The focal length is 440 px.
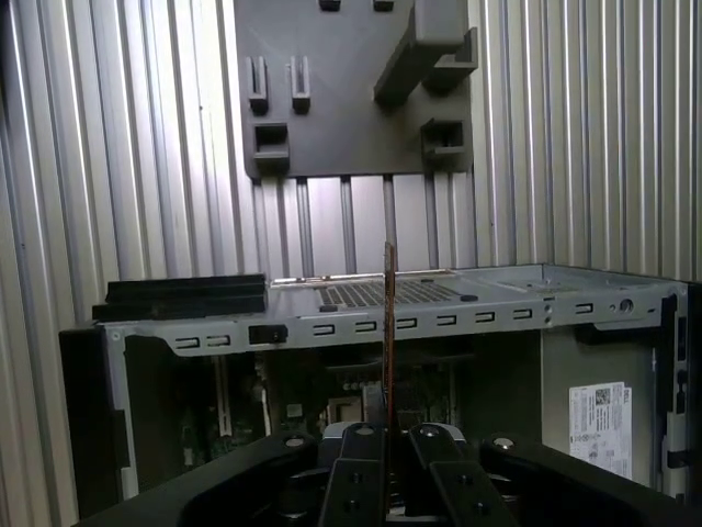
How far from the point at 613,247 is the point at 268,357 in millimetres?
352

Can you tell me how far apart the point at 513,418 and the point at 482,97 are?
283mm

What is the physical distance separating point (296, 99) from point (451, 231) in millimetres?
181

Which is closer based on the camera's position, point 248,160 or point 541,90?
point 248,160

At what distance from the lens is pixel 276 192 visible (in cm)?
38.4

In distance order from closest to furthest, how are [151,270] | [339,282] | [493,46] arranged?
[339,282] < [151,270] < [493,46]

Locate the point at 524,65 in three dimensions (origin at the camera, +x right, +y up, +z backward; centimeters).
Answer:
(16.3, 19.1, -40.5)

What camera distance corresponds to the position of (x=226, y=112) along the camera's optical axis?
1.224 ft

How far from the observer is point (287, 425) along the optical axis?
388mm

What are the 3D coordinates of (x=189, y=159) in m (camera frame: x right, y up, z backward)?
(-0.140, 0.093, -0.372)

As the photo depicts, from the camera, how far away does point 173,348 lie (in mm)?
216

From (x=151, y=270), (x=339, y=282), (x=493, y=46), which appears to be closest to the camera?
(x=339, y=282)

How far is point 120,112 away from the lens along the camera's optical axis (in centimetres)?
36.2

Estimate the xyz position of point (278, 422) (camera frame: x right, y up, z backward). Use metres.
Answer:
(-0.056, -0.118, -0.331)

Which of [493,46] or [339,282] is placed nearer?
[339,282]

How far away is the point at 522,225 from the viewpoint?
417 mm

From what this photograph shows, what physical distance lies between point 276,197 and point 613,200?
32.9 centimetres

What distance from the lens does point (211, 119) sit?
37.2 centimetres

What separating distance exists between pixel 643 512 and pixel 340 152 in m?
0.344

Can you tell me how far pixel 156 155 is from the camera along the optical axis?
1.211ft

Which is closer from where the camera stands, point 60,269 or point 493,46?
point 60,269

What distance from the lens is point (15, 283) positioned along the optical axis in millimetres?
363

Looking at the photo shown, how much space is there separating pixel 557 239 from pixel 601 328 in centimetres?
19.2
